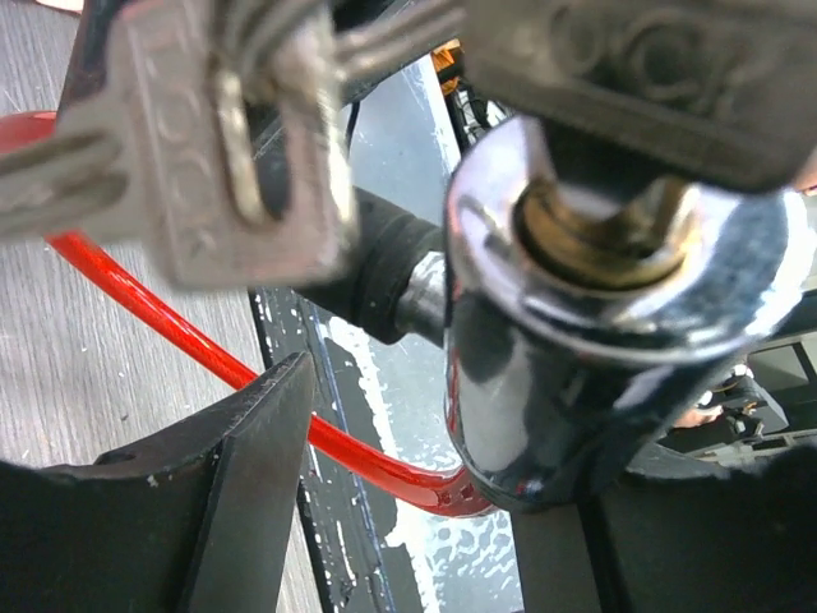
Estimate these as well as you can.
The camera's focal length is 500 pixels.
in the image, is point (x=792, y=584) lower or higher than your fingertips Lower
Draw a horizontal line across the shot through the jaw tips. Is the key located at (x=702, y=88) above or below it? Above
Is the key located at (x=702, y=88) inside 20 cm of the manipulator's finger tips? Yes
